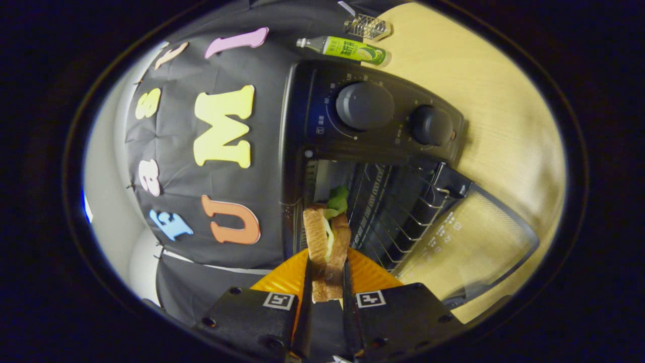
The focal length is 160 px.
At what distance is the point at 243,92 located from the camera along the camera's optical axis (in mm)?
461

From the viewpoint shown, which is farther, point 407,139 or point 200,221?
point 200,221

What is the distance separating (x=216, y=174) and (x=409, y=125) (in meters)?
0.700

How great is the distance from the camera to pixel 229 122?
0.502 m

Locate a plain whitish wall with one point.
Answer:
[108,201]

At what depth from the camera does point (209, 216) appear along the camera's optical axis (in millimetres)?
628

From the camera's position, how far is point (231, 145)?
1.765 feet

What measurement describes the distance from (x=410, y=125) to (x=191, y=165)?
2.643 ft

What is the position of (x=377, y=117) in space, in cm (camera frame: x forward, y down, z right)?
(10.0, -5.3, 3.5)

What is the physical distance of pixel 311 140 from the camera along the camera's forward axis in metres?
0.114

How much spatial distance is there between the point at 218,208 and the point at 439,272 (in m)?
0.813

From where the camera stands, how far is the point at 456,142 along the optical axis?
14.0 centimetres

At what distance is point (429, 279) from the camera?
0.173 metres

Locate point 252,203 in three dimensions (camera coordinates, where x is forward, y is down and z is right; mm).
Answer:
(636, 98, -319)

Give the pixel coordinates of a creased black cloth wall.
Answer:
(181,232)

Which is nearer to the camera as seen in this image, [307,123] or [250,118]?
[307,123]

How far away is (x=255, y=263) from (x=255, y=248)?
0.521 feet

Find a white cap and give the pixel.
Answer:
[301, 43]

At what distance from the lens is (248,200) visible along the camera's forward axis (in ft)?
2.060

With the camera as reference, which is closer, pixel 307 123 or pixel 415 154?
pixel 307 123
